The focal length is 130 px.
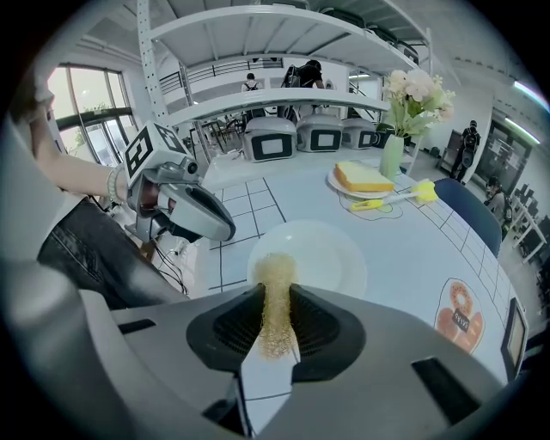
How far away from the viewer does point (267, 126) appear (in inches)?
24.51

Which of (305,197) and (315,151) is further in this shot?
(315,151)

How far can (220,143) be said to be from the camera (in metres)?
3.140

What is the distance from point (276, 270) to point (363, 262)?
12.2cm

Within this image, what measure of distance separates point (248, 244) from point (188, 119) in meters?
0.576

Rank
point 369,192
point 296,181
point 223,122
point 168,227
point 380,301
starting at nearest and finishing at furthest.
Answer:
point 380,301 < point 168,227 < point 369,192 < point 296,181 < point 223,122

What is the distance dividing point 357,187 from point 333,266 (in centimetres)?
17.2

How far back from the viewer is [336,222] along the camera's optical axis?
0.216 m

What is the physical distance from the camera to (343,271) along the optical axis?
151mm

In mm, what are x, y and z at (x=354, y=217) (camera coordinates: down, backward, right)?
(-8, -219, 141)

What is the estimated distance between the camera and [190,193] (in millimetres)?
159

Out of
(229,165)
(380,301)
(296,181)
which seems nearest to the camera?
(380,301)

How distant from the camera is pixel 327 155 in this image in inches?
31.21

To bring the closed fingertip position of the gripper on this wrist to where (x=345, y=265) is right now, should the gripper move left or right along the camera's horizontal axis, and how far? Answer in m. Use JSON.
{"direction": "right", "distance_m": 0.097}

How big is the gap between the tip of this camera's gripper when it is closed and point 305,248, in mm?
92

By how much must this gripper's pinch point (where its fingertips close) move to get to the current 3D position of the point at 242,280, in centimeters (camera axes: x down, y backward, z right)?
(2.5, -5.5, -3.9)

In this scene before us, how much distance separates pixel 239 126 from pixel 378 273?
4331 millimetres

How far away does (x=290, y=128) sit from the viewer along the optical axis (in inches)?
25.44

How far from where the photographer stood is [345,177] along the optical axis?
0.251 metres

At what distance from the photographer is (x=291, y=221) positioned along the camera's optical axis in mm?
230

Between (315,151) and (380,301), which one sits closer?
(380,301)

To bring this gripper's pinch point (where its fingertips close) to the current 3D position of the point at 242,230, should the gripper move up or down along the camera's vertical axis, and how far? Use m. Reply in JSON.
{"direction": "up", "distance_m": 0.037}

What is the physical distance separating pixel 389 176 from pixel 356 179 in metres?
0.158

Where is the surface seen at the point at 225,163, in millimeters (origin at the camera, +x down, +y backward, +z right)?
(-411, -834, -366)

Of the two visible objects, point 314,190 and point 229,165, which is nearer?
point 314,190

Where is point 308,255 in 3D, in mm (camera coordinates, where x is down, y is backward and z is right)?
(47, -177, 44)

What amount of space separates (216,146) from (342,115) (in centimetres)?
349.2
